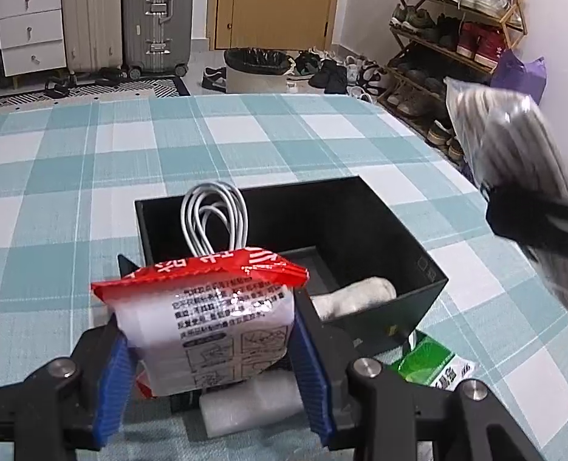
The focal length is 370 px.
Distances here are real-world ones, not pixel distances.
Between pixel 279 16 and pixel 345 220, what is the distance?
2.392m

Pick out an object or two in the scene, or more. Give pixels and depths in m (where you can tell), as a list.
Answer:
- black bin [395, 234]: 0.263 m
- green packet [431, 361]: 0.240 m
- checked tablecloth [24, 234]: 0.274 m
- coiled white cable [215, 221]
- shoe rack [455, 9]
- red-and-white tissue pack [212, 325]: 0.098 m

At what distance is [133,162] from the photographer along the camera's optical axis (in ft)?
1.268

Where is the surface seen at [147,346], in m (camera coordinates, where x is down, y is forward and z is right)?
(0.032, 0.092, -0.035)

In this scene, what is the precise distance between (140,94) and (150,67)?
0.224m

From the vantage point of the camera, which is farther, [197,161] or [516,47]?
[516,47]

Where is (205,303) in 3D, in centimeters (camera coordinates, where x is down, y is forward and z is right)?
(2.0, 9.9, -2.1)

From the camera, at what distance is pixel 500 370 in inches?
10.26

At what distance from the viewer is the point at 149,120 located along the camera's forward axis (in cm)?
46.6

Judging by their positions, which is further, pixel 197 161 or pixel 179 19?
pixel 179 19

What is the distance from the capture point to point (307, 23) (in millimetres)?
2345

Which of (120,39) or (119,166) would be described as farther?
(120,39)

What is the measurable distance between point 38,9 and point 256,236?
1792mm

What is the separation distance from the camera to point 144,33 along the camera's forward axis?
5.054ft

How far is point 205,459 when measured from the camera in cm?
18.2

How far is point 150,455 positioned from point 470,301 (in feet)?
0.952

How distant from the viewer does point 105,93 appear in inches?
59.74

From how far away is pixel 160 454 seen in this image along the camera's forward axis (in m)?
0.178
